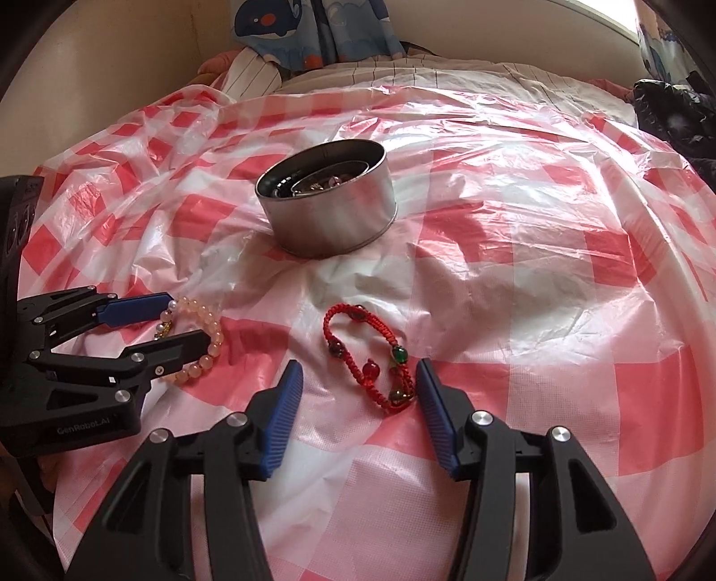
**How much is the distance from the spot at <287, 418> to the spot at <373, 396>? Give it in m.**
0.040

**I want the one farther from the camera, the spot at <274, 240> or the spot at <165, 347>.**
spot at <274, 240>

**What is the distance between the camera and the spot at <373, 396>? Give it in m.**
0.116

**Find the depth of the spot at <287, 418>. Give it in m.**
0.095

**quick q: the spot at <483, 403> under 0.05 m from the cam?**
No

